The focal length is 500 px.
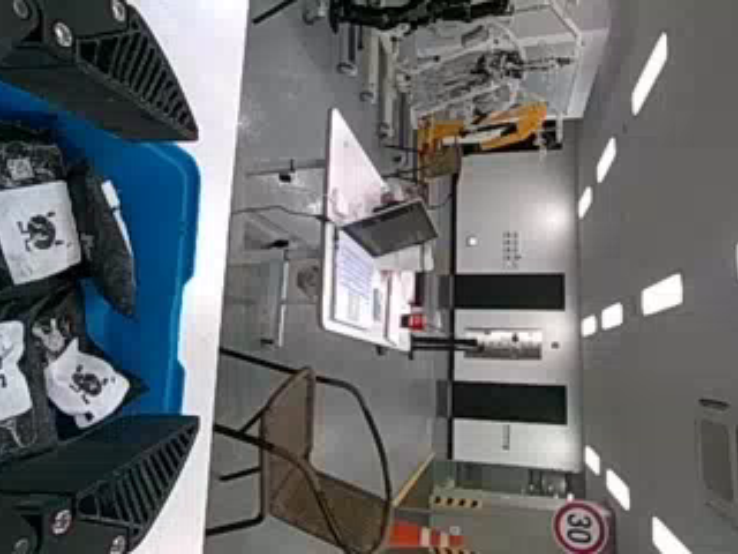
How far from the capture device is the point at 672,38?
15.535ft

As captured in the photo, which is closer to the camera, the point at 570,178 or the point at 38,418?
the point at 38,418

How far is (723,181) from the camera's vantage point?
3715mm

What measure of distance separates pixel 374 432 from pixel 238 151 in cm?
131.9

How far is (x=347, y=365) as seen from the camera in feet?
12.963

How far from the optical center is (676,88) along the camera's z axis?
15.244 feet

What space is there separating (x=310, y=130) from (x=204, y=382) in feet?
8.425

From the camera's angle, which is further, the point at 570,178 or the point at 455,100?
the point at 570,178

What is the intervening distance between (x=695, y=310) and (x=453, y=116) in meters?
3.511

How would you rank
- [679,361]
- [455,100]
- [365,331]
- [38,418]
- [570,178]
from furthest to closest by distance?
[570,178]
[455,100]
[679,361]
[365,331]
[38,418]

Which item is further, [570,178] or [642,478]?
[570,178]

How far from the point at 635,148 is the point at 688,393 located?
122.25 inches

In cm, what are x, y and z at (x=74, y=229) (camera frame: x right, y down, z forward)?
(-22.7, -3.7, 38.9)

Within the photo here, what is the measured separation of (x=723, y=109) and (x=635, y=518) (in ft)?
15.025

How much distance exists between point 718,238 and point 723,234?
0.065m

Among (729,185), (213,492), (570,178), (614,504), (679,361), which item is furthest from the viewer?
(570,178)

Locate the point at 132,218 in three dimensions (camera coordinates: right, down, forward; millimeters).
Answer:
(-230, -57, 491)

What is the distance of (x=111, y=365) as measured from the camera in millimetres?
434

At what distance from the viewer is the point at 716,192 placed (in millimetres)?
3831

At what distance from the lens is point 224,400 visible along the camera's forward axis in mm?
2130

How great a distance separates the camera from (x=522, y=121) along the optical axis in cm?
608.5

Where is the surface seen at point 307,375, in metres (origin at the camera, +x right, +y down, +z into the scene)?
(-0.221, 0.355, 1.821)

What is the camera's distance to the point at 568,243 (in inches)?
337.57
